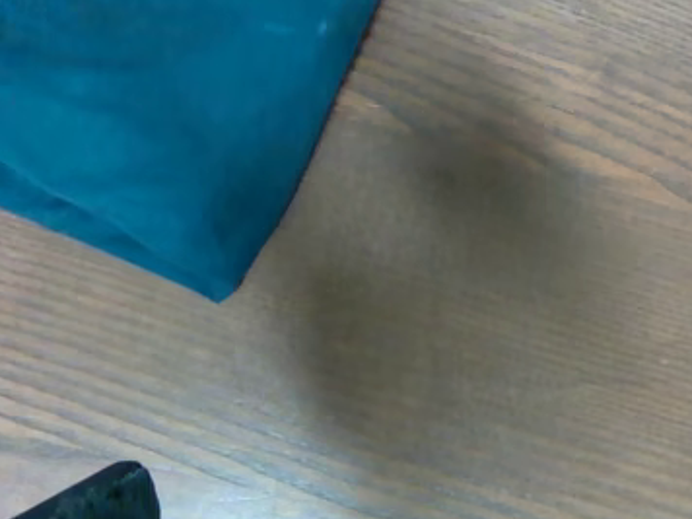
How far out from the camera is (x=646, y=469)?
0.888 feet

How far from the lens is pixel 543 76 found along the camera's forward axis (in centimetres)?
33.1

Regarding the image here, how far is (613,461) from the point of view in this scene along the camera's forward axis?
0.27 meters

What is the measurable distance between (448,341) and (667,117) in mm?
177

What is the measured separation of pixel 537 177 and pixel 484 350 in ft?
0.31

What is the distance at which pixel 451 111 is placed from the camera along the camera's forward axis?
323 millimetres

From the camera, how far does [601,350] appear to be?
0.941 ft

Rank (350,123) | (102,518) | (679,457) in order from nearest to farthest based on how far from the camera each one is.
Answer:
(102,518) → (679,457) → (350,123)

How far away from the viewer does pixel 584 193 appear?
31.1 centimetres

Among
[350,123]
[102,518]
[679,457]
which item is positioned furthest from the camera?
[350,123]

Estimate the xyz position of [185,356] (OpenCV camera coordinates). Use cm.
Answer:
(-6.7, 4.2, 28.7)

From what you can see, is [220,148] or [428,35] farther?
[428,35]

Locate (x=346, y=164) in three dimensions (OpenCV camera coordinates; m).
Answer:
(0.002, -0.046, 0.314)

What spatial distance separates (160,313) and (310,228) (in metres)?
0.07

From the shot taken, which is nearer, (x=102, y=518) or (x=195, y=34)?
(x=102, y=518)

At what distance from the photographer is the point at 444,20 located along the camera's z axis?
1.116 ft

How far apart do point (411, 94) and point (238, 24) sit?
0.09 meters

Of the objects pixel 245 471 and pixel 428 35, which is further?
pixel 428 35

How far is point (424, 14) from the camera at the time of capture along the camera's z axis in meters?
0.34

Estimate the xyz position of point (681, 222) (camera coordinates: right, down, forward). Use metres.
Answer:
(0.174, -0.020, 0.306)

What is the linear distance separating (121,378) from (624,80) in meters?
0.29

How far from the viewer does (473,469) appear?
0.892ft

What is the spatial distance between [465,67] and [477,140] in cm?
4.3
